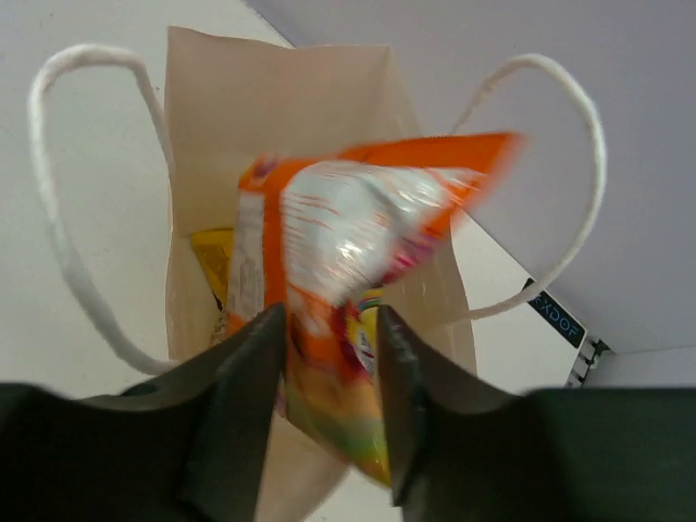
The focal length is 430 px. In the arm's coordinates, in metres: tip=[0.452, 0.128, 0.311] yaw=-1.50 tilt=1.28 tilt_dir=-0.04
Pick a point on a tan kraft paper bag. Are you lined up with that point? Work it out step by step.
Tan kraft paper bag: pixel (245, 98)
Where the gripper would land if lowered vertically: (330, 314)
Gap right in the image ≈ -0.034 m
Gap up in the image ≈ 0.124 m
Image right, in the arm's axes = (cos(yaw), sin(yaw)) = (cos(-1.50), sin(-1.50)) = (0.071, -0.997)
Image up, in the arm's axes = (-sin(yaw), cos(yaw)) = (0.997, 0.071)
Move = gap right · image right + gap up · image up = -0.034 · (0.071, -0.997) + 0.124 · (0.997, 0.071) = (0.121, 0.043) m
New position = tip + move = (0.452, 0.128) + (0.121, 0.043) = (0.573, 0.171) m
Length of the move = √(0.121² + 0.043²) = 0.128 m
Lined up (within 0.02 m)? 0.128 ≥ 0.02, so no
